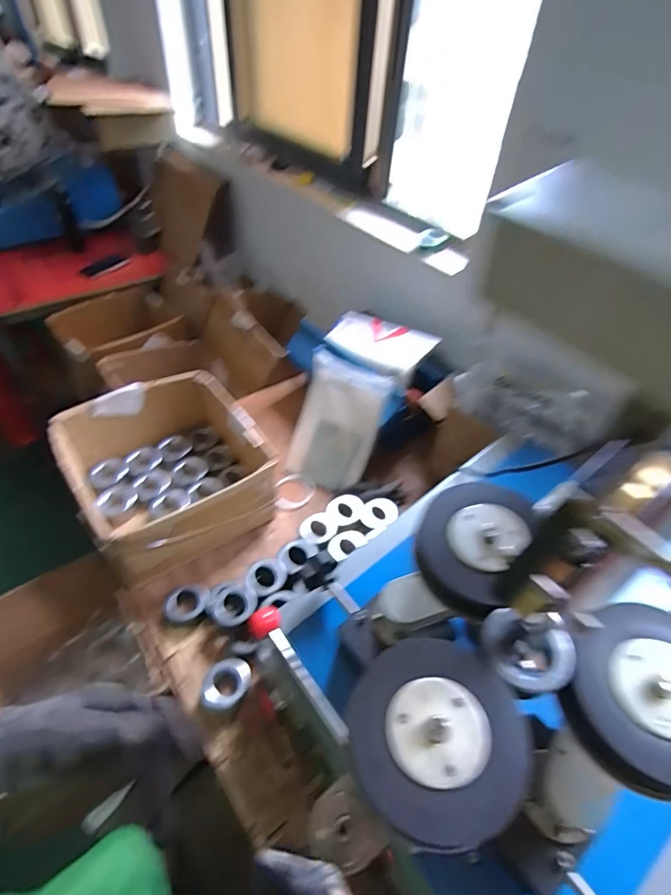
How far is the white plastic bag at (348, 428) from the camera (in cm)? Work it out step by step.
Edges: (357, 366), (308, 484)
Real size ~ 28.8 cm
Size in pixels = sqrt((357 - 308)**2 + (484 - 366)**2) = 128 px
Focal length ~ 450 px
Distance = focal length * real size / size in pixels = 450 * 28.8 / 128 = 101.2 cm
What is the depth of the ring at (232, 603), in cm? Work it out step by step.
Edges: (209, 605), (257, 605)
Real size ~ 8.3 cm
Size in pixels = 257 - 209 = 48 px
Distance = focal length * real size / size in pixels = 450 * 8.3 / 48 = 77.8 cm
